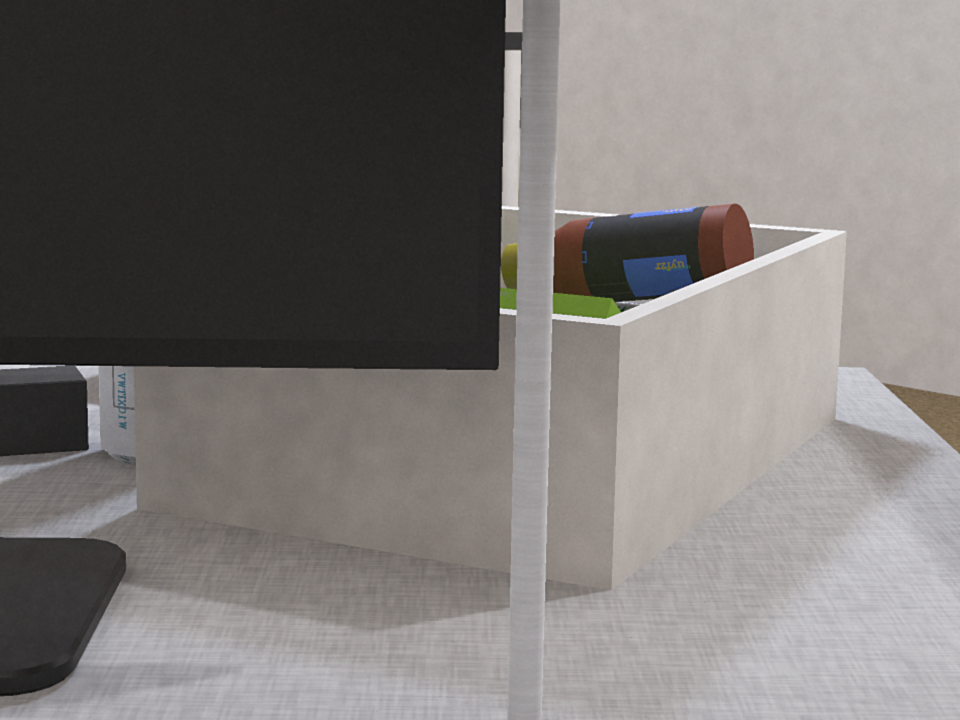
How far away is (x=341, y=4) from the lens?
688 millimetres

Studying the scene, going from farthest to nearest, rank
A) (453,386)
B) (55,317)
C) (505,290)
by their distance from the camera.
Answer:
(505,290) → (453,386) → (55,317)

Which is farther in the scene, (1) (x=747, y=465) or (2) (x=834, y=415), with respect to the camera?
(2) (x=834, y=415)

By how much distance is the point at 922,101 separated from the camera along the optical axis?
13.647 ft

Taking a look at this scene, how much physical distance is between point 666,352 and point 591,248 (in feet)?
0.749

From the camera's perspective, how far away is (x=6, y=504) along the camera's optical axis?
90.4cm

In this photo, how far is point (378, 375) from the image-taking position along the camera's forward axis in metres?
0.823

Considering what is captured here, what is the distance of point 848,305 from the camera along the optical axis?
4.370 meters

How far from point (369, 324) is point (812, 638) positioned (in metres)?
0.225

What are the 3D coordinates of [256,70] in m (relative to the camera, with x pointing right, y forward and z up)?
(-0.087, 0.692, 0.113)

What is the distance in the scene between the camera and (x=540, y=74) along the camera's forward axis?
0.524 meters

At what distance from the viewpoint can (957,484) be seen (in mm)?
975

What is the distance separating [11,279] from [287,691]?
19.8 cm

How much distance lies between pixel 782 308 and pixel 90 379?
19.07 inches

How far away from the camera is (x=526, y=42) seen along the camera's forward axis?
52.4 centimetres

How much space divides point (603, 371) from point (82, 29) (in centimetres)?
26.2

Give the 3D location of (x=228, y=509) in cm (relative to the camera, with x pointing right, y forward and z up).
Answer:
(-12.4, 87.5, -7.4)

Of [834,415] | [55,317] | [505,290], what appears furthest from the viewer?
[834,415]

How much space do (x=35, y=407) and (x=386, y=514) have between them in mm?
268

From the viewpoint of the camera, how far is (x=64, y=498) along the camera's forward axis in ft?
3.008

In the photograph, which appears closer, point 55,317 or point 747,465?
point 55,317

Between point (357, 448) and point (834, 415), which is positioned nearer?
point (357, 448)

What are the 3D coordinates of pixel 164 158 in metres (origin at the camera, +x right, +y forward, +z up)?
(-0.124, 0.698, 0.079)
